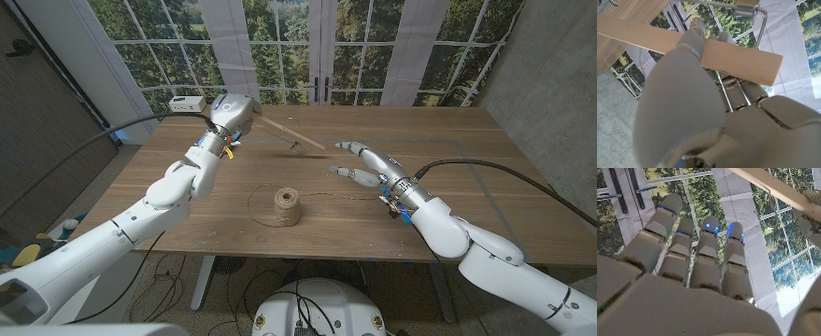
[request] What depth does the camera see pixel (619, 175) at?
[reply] 62.6 cm
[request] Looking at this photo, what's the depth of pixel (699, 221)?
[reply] 74.4 cm
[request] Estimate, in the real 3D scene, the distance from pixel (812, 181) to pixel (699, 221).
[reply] 63.8 cm
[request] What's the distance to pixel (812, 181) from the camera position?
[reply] 101.5 cm
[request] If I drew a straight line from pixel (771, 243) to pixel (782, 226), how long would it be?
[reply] 9.8 cm
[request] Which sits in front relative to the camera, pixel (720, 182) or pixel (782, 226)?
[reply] pixel (720, 182)
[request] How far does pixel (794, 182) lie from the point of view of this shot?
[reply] 97.6 cm
